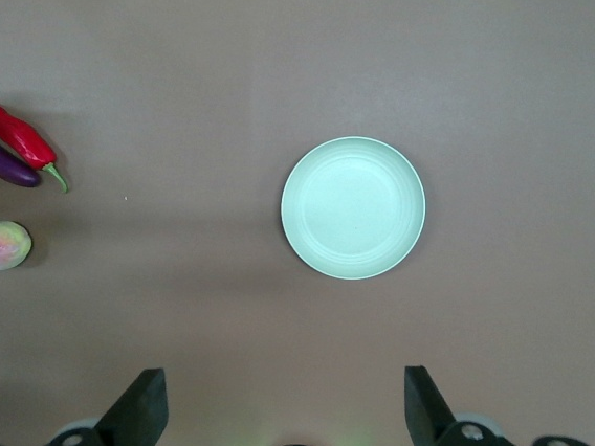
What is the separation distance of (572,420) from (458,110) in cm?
58.3

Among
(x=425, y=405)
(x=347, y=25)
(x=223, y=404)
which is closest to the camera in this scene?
(x=425, y=405)

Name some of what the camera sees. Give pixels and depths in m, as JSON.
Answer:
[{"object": "green plate", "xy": [353, 207], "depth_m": 0.647}]

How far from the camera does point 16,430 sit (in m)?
0.75

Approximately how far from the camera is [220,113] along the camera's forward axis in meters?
0.64

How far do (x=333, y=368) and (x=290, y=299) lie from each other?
0.14 meters

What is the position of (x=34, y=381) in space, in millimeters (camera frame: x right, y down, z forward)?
(-470, 284, 733)

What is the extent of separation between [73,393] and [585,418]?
91.4 centimetres

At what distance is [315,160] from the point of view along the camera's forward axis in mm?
633

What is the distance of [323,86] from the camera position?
62.6cm

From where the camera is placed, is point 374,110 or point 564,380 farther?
point 564,380

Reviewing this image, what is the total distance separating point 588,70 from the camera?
0.60m

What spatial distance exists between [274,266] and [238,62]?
0.33 meters

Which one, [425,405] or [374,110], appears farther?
[374,110]

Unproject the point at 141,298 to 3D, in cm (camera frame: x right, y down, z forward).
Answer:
(-26.5, 13.0, 69.8)

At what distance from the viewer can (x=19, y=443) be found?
0.75 metres

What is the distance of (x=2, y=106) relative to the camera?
658mm

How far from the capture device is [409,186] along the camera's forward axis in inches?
24.87
